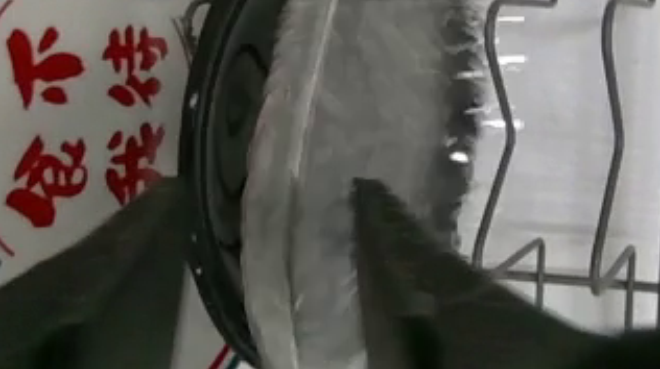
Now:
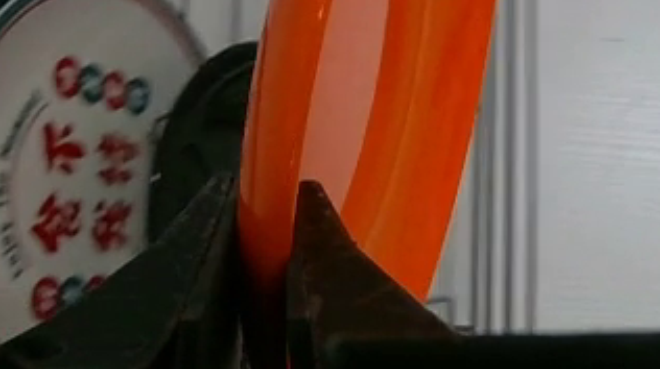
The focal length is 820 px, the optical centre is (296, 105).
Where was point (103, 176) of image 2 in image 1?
[115, 95]
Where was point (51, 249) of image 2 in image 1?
[42, 221]
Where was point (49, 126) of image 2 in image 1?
[17, 35]
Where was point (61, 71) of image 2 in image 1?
out of view
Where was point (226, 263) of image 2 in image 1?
on the gripper
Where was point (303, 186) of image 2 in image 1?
on the gripper
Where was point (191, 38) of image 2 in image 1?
out of view
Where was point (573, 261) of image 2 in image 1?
out of view
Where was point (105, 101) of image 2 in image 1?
out of view
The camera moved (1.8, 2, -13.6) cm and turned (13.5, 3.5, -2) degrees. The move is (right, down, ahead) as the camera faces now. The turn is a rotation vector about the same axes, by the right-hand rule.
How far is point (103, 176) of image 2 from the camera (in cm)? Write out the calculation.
In image 1: (115, 95)
Lens distortion: small
Without the rotation = (115, 95) rotated by (-13.5, -3.5, 2) degrees = (53, 285)
Disparity in y = 285 - 176 = 109 px
Pixels from centre = 285 - 105 = 180 px
Depth = (focal length * move down - pixels from centre * move ahead) / disparity = (820 * 2 - 180 * (-13.6)) / 109 = (1640 - (-2448)) / 109 = 4088 / 109 = 37.5 cm
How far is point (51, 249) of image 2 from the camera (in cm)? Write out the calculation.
In image 1: (42, 221)
Lens distortion: small
Without the rotation = (42, 221) rotated by (-13.5, -3.5, 2) degrees = (-40, 423)
Disparity in y = 423 - 249 = 174 px
Pixels from centre = 423 - 105 = 318 px
Depth = (focal length * move down - pixels from centre * move ahead) / disparity = (820 * 2 - 318 * (-13.6)) / 174 = (1640 - (-4324.8)) / 174 = 5964.8 / 174 = 34.3 cm
